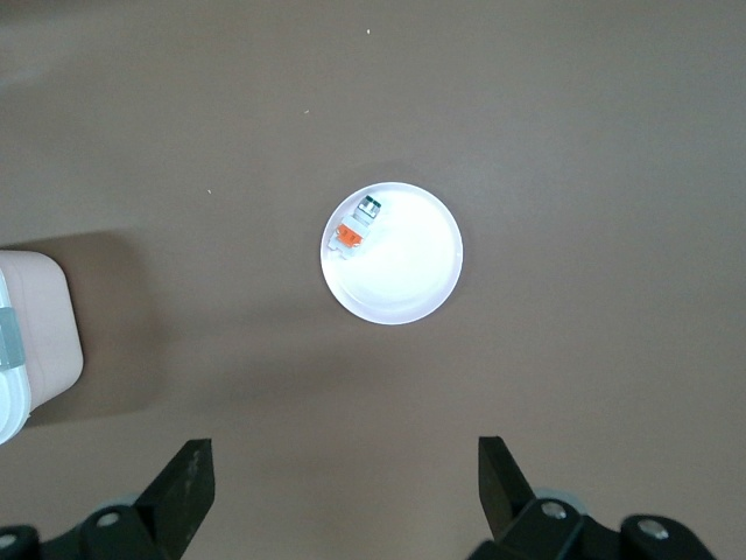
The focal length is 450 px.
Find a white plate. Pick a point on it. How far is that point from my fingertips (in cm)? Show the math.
Where the fingertips would meet: pixel (345, 446), depth ~ 16.4 cm
White plate: pixel (408, 274), depth ~ 60.4 cm
Forward = object depth - fingertip depth = 60.4 - 16.4 = 44.0 cm
Right of the fingertips ~ 5.5 cm
Down from the fingertips ~ -6.9 cm
Distance = sqrt(forward**2 + right**2 + down**2) = sqrt(44.0**2 + 5.5**2 + (-6.9)**2) = 44.9 cm
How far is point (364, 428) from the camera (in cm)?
62.6
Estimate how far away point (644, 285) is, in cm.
59.6
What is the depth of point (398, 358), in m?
0.616
